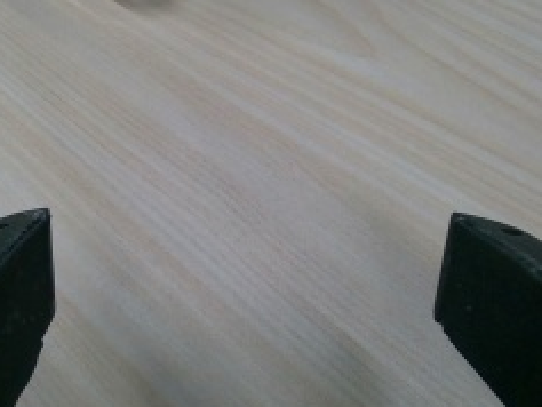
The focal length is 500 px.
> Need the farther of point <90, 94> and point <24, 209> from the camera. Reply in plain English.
I think point <90, 94>.
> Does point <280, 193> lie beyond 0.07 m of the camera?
yes
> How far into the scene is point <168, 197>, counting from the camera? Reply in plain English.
0.143 m or so.
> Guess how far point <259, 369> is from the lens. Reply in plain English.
Roughly 0.122 m from the viewpoint.
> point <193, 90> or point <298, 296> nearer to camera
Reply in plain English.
I'd say point <298, 296>.
